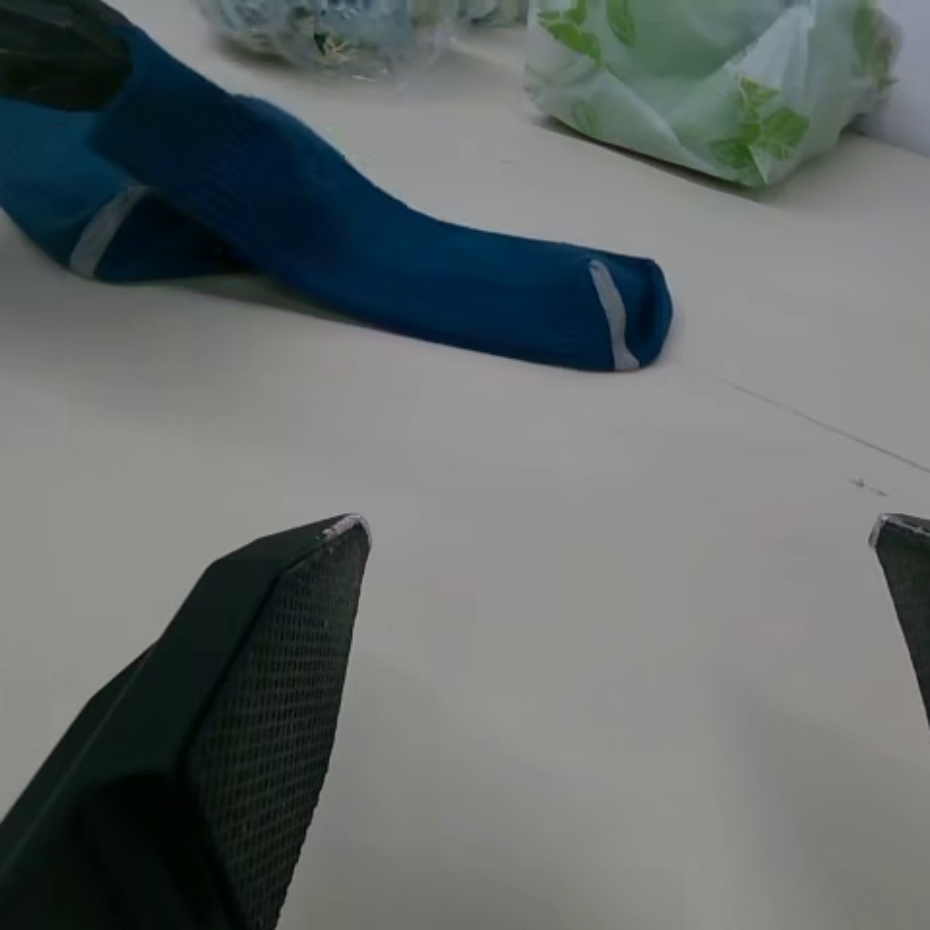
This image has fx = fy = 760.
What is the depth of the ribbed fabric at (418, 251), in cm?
21.0
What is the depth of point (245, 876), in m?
0.06
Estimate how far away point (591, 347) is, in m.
0.24
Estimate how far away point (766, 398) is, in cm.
24.2
